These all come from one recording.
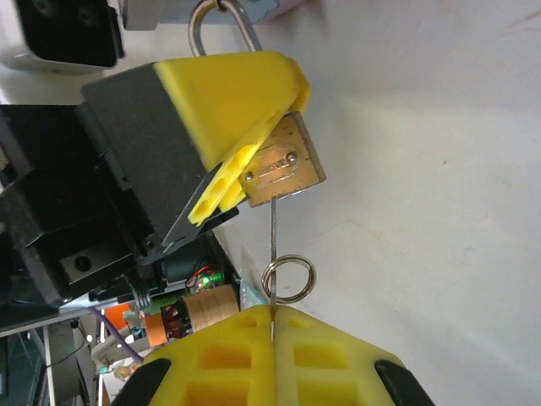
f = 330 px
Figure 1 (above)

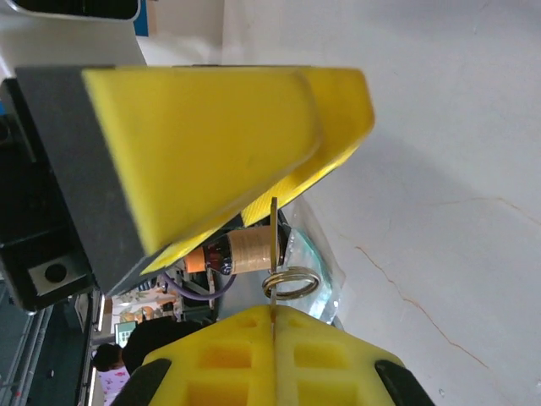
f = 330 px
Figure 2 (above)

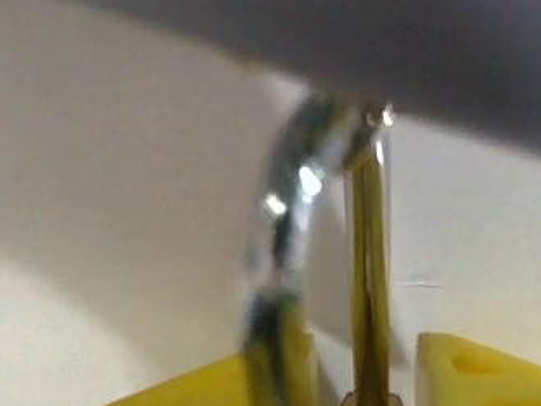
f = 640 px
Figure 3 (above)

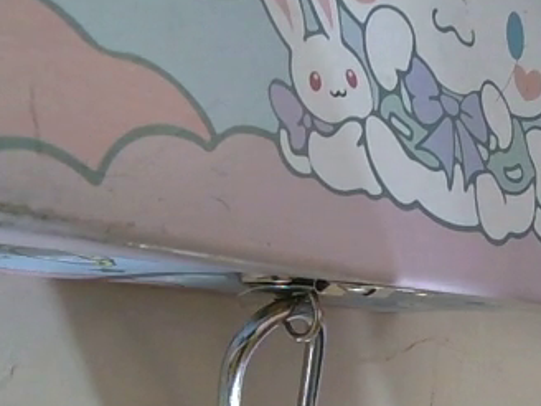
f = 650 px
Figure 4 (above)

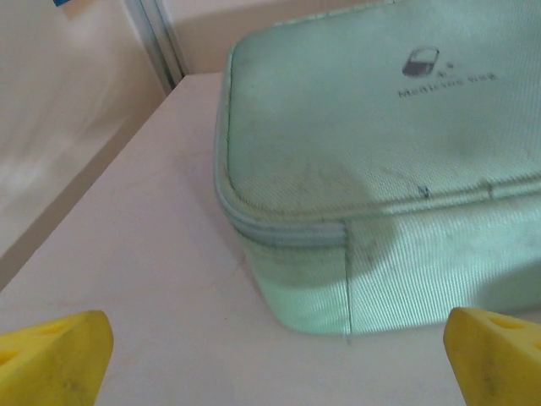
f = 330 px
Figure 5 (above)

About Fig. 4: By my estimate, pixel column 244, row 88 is 3 in from the camera.
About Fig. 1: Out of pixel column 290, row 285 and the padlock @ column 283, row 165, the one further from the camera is pixel column 290, row 285.
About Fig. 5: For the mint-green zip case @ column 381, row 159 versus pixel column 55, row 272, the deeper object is pixel column 55, row 272.
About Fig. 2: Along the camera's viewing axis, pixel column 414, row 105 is 6 in out.
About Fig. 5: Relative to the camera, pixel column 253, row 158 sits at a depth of 6 in.
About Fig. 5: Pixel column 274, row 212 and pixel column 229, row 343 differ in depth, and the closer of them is pixel column 274, row 212.
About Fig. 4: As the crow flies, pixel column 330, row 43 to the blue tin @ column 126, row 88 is 1 in.
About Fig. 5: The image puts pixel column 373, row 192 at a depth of 5 in.
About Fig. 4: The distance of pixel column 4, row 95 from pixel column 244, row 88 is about 1 in.
